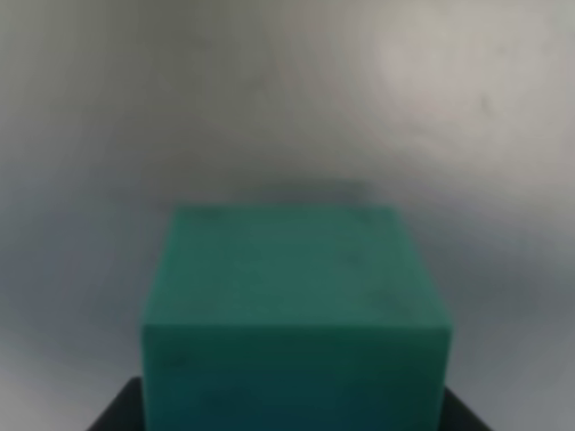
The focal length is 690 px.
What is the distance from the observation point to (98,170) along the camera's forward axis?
0.475 feet

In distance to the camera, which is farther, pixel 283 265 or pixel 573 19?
pixel 573 19

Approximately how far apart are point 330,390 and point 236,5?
3.02 inches

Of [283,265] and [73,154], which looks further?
[73,154]

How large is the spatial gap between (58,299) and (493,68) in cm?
10.3

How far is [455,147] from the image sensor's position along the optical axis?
0.453ft

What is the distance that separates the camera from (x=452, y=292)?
148 mm

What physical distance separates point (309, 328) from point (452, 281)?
6.5cm

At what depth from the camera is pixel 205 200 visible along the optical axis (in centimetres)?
14.6

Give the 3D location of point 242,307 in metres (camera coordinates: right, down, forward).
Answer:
(-0.006, 0.013, 0.094)

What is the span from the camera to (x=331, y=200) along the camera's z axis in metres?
0.14

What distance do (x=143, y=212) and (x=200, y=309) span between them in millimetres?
59

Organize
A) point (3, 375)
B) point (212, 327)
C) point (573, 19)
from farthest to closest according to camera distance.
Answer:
point (3, 375), point (573, 19), point (212, 327)

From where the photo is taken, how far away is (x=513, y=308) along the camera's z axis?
0.15m

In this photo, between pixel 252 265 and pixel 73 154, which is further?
pixel 73 154

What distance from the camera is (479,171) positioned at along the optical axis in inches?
5.48

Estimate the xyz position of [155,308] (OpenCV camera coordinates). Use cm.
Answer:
(-1.8, 1.3, 9.4)

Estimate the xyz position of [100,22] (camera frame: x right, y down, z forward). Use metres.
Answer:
(-0.036, -0.038, 0.136)

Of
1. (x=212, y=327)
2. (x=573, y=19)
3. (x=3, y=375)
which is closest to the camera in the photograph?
(x=212, y=327)

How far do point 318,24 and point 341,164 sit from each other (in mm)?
28

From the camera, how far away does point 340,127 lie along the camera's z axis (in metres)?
0.14

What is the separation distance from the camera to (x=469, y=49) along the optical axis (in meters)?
0.13
